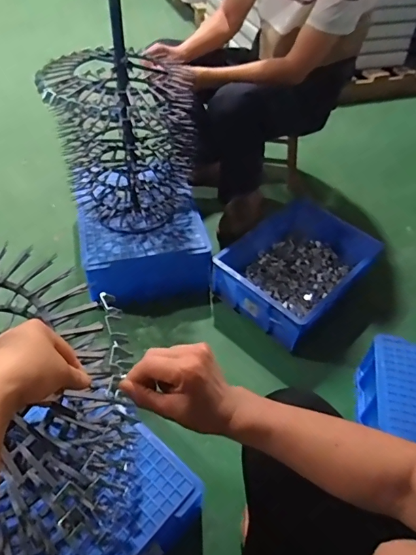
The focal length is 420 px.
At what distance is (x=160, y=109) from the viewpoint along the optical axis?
0.916m

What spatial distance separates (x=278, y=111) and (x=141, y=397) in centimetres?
113.7

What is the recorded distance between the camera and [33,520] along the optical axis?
0.646m

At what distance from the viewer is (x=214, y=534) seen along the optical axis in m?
0.793

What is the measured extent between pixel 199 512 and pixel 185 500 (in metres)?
0.129

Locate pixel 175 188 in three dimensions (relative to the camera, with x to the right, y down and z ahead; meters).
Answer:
(-0.086, -0.237, 1.115)

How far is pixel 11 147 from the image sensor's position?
1.706 meters

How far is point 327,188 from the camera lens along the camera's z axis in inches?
57.65

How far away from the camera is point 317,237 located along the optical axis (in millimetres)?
1238

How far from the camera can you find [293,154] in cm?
149.2

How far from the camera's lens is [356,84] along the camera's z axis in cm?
187.0

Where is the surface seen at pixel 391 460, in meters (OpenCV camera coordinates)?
(0.182, 0.181, 0.413)

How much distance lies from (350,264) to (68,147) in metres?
0.831

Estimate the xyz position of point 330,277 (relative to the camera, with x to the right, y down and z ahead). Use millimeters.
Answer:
(348, -1, 1186)

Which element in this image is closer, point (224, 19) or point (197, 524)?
point (197, 524)

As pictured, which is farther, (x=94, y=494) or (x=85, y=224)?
(x=85, y=224)

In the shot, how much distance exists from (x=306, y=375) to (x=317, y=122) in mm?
812

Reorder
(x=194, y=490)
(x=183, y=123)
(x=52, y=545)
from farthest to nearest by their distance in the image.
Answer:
(x=183, y=123) → (x=194, y=490) → (x=52, y=545)

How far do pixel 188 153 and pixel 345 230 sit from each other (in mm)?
491

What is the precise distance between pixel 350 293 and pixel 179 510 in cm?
80.0

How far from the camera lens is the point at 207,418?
16.68 inches

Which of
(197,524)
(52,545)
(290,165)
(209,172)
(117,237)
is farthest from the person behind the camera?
(290,165)
